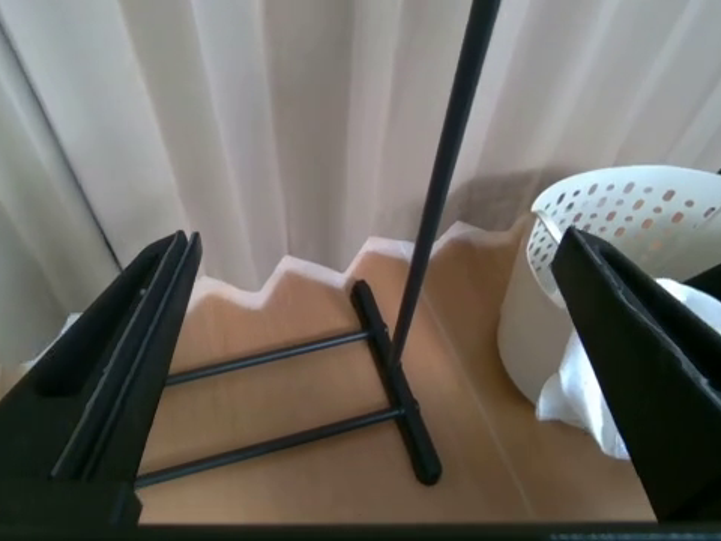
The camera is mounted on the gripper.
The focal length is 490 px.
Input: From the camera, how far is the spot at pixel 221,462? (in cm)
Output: 78.7
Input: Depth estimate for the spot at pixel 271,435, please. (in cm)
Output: 83.1
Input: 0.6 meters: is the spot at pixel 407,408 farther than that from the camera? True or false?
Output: true
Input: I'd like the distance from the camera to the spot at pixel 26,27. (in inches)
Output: 20.1
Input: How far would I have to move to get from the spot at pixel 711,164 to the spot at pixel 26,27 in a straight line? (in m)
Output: 1.387
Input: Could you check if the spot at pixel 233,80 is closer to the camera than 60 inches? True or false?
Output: true
